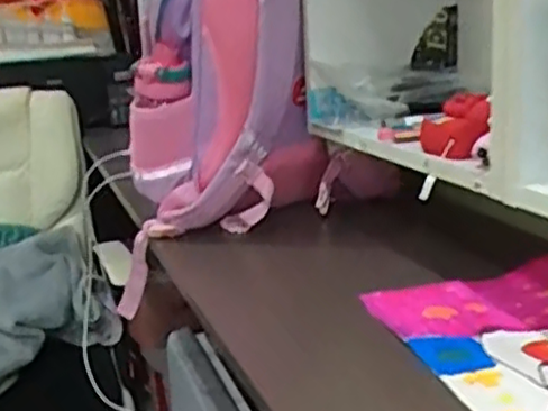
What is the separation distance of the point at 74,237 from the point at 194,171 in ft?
2.29

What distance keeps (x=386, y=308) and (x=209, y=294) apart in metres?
0.36

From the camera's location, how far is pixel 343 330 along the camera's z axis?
1015 millimetres

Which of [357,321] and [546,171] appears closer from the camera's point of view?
[546,171]

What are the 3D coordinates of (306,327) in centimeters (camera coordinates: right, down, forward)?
(4.2, 16.1, 101.0)

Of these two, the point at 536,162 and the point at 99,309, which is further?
the point at 99,309

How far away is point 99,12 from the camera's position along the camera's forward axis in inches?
87.47

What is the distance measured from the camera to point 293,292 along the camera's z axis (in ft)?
3.28

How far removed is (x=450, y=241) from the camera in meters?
1.00

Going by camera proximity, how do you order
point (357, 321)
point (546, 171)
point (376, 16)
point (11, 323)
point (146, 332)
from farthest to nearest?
1. point (146, 332)
2. point (11, 323)
3. point (357, 321)
4. point (376, 16)
5. point (546, 171)

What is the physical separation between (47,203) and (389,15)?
134.5 centimetres

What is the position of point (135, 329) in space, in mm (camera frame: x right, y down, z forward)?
(-378, 338, 2082)

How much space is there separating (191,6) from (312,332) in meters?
0.44

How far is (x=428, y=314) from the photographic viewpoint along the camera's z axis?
0.66 meters

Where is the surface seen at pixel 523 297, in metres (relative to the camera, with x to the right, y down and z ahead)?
(0.224, 0.082, 0.692)

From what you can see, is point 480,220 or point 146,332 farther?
point 146,332

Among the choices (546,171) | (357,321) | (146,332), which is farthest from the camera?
(146,332)

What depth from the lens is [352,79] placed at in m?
0.89

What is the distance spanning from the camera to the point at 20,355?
1.37 meters

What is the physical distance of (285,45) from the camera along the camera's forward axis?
887mm

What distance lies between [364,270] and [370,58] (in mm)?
275

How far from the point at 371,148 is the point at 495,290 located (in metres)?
0.19

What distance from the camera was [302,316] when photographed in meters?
1.01
